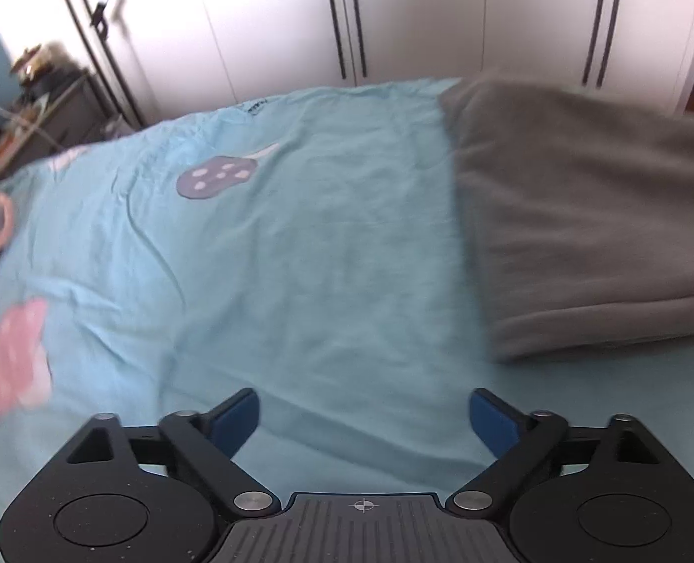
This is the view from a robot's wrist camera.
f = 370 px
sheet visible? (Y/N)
Y
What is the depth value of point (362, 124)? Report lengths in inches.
around 15 inches
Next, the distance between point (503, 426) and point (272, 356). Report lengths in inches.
around 7 inches
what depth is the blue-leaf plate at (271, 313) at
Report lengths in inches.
no blue-leaf plate visible
